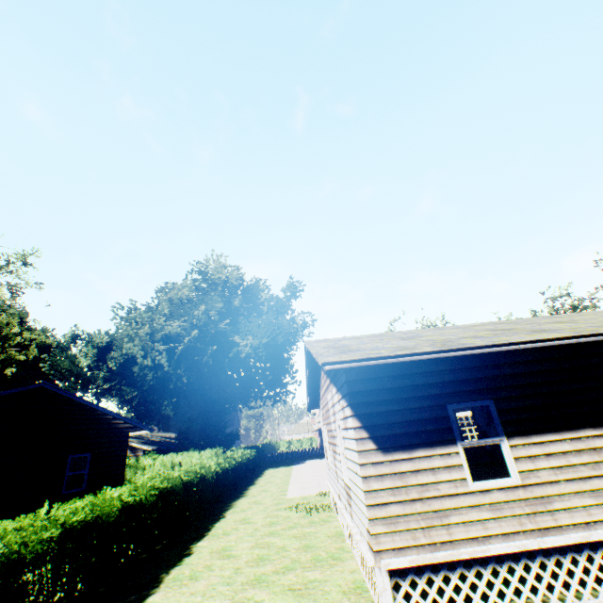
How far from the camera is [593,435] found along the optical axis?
631cm

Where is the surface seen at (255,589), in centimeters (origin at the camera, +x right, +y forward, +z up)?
(-111, 732, -698)

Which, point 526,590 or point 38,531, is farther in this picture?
point 38,531

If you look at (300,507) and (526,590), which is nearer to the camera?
(526,590)

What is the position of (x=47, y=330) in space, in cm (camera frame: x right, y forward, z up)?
(-3908, 4641, -442)

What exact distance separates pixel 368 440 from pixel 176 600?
20.3 ft

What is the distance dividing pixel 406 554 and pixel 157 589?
6850mm

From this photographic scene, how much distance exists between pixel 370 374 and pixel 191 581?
755 cm

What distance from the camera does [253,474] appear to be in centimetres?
3127

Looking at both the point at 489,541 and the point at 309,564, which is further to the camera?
the point at 309,564

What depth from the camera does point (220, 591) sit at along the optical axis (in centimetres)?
743

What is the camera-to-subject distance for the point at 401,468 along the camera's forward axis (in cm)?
606

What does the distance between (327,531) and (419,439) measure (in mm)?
7266

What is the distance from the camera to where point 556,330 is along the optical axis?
702 cm

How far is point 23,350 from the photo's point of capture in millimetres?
52625

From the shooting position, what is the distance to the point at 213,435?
3806 centimetres

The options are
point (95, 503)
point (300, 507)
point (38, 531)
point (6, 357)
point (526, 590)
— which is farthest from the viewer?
point (6, 357)

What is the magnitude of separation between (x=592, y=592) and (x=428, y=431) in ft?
13.2

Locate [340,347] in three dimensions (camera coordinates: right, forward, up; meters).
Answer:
(1.06, 8.20, -1.24)

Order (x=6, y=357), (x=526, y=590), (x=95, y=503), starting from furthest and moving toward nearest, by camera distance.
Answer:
(x=6, y=357) > (x=95, y=503) > (x=526, y=590)

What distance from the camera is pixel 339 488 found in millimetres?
10031

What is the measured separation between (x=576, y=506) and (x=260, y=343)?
30390 millimetres

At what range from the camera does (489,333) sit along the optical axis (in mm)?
7973
